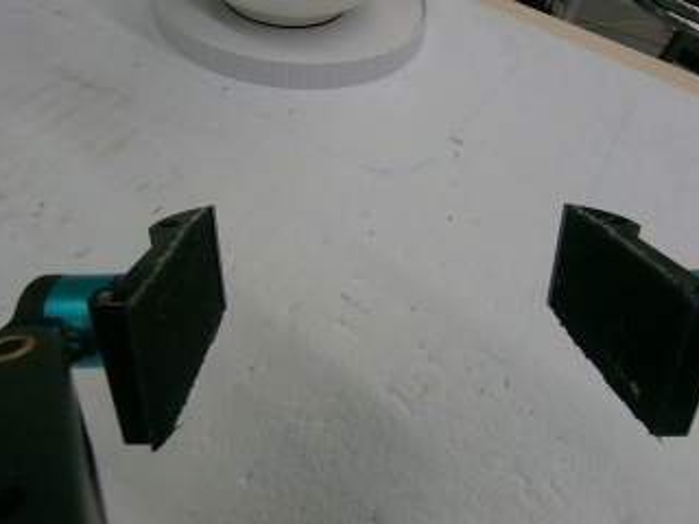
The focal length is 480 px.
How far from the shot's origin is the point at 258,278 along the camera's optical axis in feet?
0.581

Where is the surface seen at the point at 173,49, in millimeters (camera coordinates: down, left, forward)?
(-118, 97, 261)

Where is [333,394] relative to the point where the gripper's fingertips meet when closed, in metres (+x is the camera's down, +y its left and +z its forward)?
(0.036, 0.014, 0.042)

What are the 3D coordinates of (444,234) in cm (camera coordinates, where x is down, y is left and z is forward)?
(-1.2, -4.0, 20.1)

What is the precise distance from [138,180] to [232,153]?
0.042 metres

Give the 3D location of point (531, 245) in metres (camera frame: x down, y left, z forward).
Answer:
(-0.007, -0.078, 0.203)

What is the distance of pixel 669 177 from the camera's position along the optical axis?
0.241 meters

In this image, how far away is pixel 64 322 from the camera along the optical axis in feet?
0.253

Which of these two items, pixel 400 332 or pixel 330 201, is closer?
pixel 400 332

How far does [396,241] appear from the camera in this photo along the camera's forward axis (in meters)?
0.196

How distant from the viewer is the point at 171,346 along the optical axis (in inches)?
3.30

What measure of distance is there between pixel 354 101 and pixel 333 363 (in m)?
0.149

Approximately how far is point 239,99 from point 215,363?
0.473 feet

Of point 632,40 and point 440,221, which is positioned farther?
point 632,40

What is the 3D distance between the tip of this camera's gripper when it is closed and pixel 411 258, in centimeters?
8.1

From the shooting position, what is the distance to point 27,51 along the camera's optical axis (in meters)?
0.245

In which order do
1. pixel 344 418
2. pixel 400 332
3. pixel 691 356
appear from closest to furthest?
pixel 691 356, pixel 344 418, pixel 400 332

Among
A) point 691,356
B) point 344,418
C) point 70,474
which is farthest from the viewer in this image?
point 344,418

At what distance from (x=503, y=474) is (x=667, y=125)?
23.3cm

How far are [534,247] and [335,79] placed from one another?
0.135 metres

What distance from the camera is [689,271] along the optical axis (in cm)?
8.2

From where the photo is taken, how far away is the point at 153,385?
7.7cm

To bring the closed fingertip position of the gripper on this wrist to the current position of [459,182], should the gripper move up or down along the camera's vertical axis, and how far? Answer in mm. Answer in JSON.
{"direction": "up", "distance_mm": 44}

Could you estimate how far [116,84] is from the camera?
23.7cm

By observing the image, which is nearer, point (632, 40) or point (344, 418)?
point (344, 418)

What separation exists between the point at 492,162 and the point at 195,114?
0.147 metres

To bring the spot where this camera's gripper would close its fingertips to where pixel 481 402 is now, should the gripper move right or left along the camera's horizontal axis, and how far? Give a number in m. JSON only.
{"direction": "right", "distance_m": 0.035}
